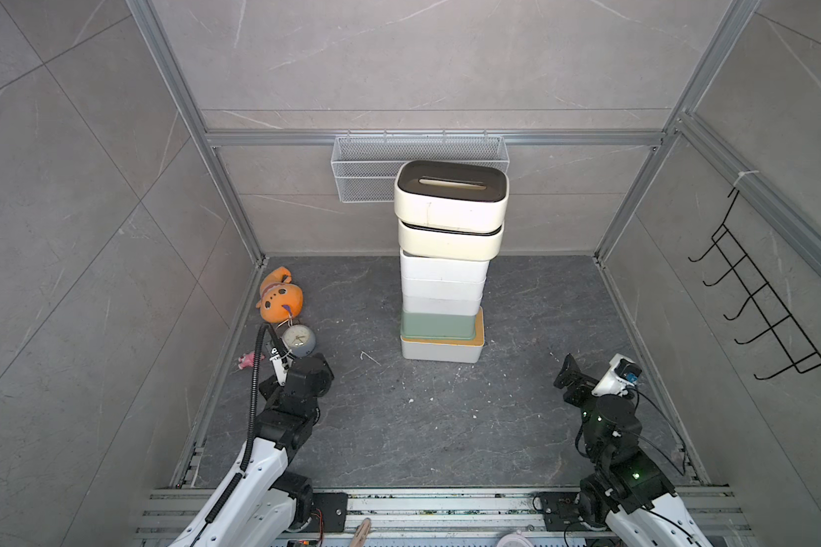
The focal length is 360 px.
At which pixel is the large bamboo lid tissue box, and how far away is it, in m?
(436, 351), 0.921 m
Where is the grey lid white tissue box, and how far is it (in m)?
(412, 267), 0.726 m
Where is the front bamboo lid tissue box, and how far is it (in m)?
(464, 289), 0.775 m
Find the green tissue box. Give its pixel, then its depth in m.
(414, 326), 0.894 m
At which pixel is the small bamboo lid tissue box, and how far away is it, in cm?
(412, 306), 82.9 cm
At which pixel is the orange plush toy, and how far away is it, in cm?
(281, 299), 100.0 cm
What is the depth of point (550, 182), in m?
1.061
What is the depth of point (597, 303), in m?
1.112
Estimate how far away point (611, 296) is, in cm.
115.0
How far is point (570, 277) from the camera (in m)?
1.197
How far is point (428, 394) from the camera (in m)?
0.921
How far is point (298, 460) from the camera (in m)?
0.821
